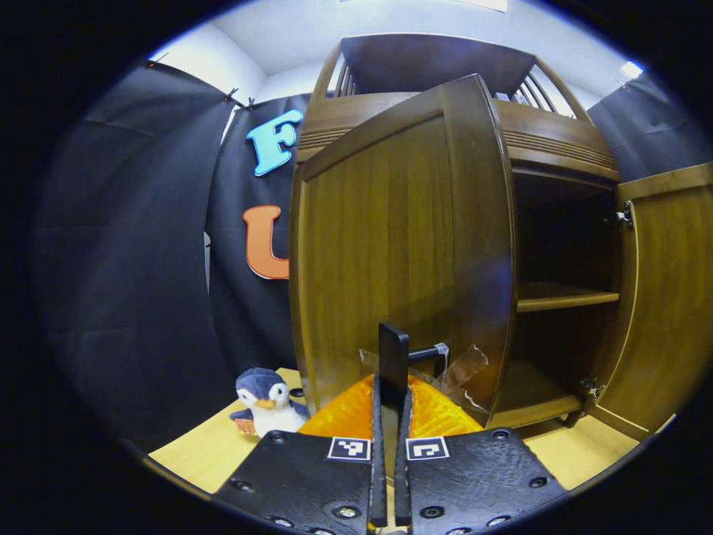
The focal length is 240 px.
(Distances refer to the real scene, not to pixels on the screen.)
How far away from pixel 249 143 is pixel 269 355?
0.960m

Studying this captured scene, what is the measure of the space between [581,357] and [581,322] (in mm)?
86

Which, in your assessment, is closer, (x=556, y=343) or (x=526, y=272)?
(x=556, y=343)

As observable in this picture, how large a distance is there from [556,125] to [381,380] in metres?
0.472

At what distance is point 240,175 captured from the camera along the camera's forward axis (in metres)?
0.793

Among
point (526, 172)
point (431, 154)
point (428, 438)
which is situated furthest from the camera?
point (526, 172)

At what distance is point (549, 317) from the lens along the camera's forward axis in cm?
44.5

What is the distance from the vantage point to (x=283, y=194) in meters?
0.782

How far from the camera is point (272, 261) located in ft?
2.583

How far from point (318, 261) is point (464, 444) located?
0.249 m

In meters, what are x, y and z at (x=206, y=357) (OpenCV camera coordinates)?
(-0.561, 0.358, 0.686)

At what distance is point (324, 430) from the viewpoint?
7.9cm

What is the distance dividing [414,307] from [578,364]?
0.465 metres

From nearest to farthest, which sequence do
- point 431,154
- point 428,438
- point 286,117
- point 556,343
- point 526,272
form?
point 428,438, point 431,154, point 556,343, point 526,272, point 286,117

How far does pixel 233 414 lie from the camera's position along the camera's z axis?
0.340 m

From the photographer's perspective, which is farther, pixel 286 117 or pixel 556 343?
pixel 286 117

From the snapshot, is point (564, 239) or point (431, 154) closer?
point (431, 154)

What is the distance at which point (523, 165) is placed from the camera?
0.239 meters

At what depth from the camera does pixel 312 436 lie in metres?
0.068

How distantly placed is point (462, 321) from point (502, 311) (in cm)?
3.1

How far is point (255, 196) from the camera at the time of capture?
79.7 centimetres

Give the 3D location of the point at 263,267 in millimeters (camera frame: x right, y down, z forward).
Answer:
(-329, 1, 792)

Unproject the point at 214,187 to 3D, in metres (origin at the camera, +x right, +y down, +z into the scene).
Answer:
(-0.581, -0.356, 0.780)
